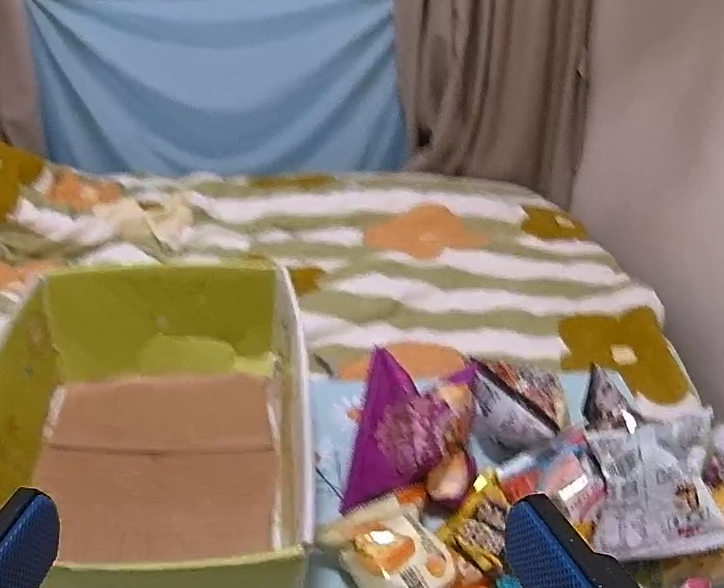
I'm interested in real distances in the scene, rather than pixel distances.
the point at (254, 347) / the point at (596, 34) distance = 146.1 cm
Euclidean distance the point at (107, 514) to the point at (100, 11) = 154.7 cm
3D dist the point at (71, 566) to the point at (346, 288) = 78.5 cm
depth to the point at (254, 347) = 53.3 cm
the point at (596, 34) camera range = 137.0 cm
